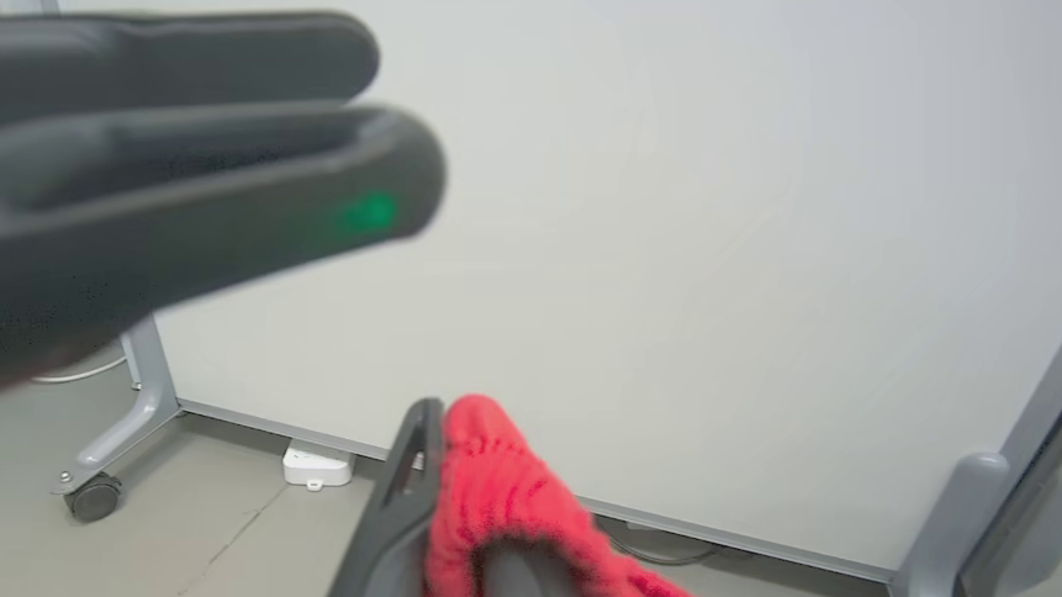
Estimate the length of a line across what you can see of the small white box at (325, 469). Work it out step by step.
Actual size ≈ 9.5 cm
Edge pixels: (284, 458), (351, 477)
Size in the image = √((351 − 284)² + (477 − 458)²) = 70 px
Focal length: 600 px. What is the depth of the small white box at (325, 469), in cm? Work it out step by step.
Distance from the camera = focal length × actual size / size in the image = 600 × 9.5 / 70 = 81.4 cm
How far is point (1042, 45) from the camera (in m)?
0.375
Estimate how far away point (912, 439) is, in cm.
53.7
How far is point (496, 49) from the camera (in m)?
0.493
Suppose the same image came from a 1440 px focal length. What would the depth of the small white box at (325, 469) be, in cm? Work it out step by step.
Distance from the camera = focal length × actual size / size in the image = 1440 × 9.5 / 70 = 195.4 cm
